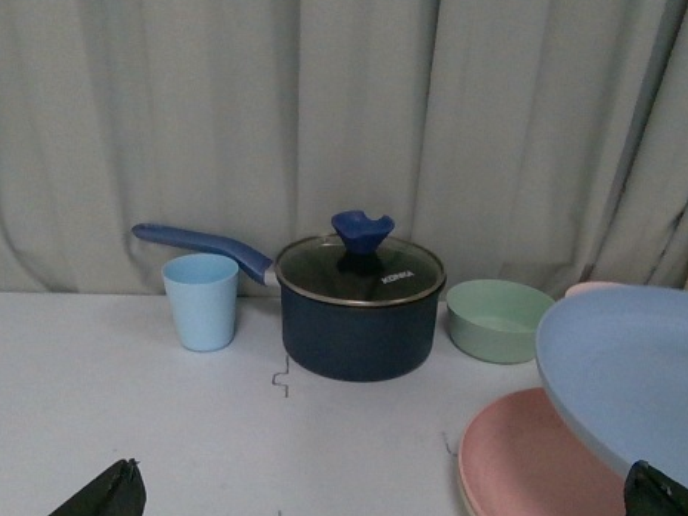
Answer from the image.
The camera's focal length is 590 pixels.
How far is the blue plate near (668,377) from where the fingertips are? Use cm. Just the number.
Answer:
37.7
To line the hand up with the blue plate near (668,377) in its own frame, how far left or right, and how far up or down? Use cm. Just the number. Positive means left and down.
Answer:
(-23.1, 15.2)
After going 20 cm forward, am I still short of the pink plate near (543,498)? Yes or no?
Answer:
yes
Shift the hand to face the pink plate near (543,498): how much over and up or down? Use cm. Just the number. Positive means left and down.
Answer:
(-16.0, 25.1)
